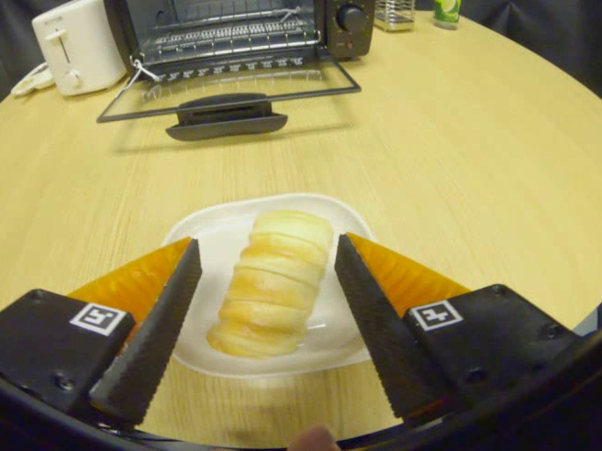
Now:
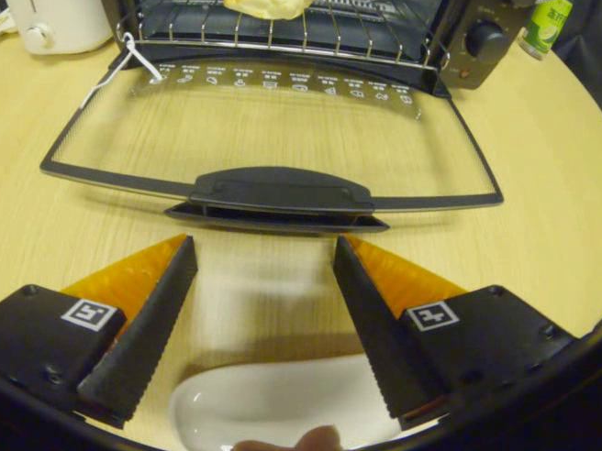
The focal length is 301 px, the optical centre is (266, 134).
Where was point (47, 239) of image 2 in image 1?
[94, 177]
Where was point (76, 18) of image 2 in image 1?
[99, 64]
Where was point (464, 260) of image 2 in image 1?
[371, 140]
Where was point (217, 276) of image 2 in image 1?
[203, 167]
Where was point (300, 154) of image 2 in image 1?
hidden
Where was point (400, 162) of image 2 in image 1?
[312, 100]
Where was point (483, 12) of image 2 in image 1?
[338, 0]
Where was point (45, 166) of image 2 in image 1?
[99, 122]
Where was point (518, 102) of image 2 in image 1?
[418, 57]
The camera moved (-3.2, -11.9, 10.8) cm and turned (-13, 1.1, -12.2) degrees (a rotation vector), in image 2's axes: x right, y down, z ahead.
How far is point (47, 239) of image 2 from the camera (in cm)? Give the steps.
Same point in image 1: (94, 177)
Lens distortion: too large to triangulate
Depth by eye ~ 13.7 cm
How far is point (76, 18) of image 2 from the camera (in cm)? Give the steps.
Same point in image 1: (99, 64)
Lens distortion: too large to triangulate
Depth by eye ~ 21.0 cm
